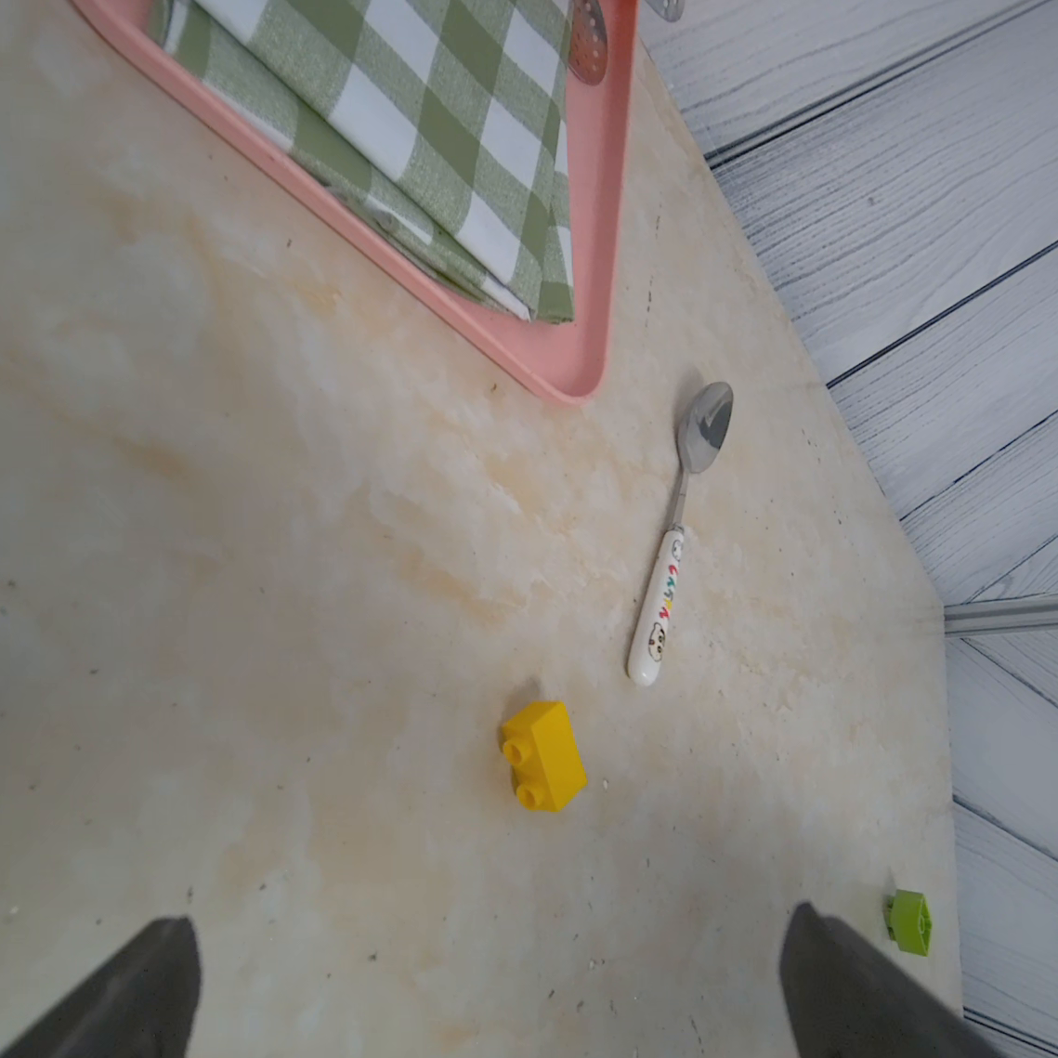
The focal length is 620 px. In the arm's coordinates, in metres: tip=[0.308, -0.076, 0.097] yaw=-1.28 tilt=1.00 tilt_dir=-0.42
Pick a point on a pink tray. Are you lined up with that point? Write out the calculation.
Pink tray: at (552, 358)
Spot straight below the gripper: (227, 859)
Gap right in the picture ≈ 0.124 m
Gap up in the picture ≈ 0.177 m
Picture right, in the arm's axes = (cos(yaw), sin(yaw)) = (cos(-1.28), sin(-1.28)) = (0.287, -0.958)
Picture up, in the arm's axes = (-sin(yaw), cos(yaw)) = (0.958, 0.287)
Move = gap right · picture right + gap up · picture up = 0.124 · (0.287, -0.958) + 0.177 · (0.958, 0.287) = (0.205, -0.068) m
New position = tip + move = (0.308, -0.076) + (0.205, -0.068) = (0.513, -0.144) m
Distance to move = √(0.205² + (-0.068)²) = 0.216 m
Lined up (within 0.02 m)? 0.216 ≥ 0.02, so no
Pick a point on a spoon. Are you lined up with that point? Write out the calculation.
Spoon: at (707, 416)
Spot straight below the gripper: (227, 859)
Gap right in the picture ≈ 0.247 m
Gap up in the picture ≈ 0.191 m
Picture right, in the arm's axes = (cos(yaw), sin(yaw)) = (cos(-1.28), sin(-1.28)) = (0.287, -0.958)
Picture up, in the arm's axes = (-sin(yaw), cos(yaw)) = (0.958, 0.287)
Move = gap right · picture right + gap up · picture up = 0.247 · (0.287, -0.958) + 0.191 · (0.958, 0.287) = (0.254, -0.182) m
New position = tip + move = (0.308, -0.076) + (0.254, -0.182) = (0.562, -0.258) m
Distance to move = √(0.254² + (-0.182)²) = 0.312 m
Lined up (within 0.02 m)? 0.312 ≥ 0.02, so no
